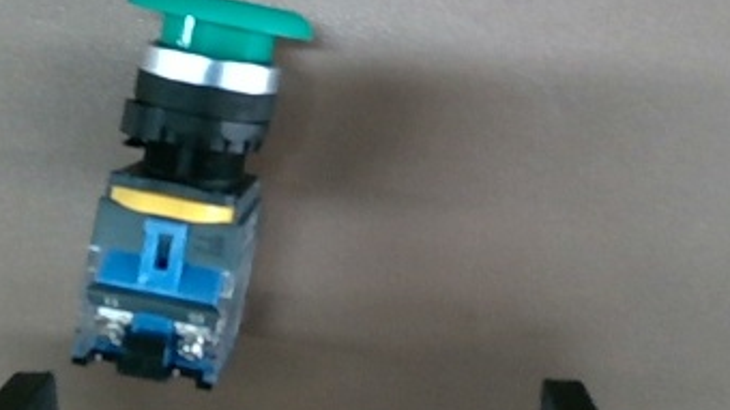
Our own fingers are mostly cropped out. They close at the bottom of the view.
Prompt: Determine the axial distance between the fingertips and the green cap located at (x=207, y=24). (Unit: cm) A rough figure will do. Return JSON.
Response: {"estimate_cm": 1}

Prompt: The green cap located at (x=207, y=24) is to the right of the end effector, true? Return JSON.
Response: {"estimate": false}

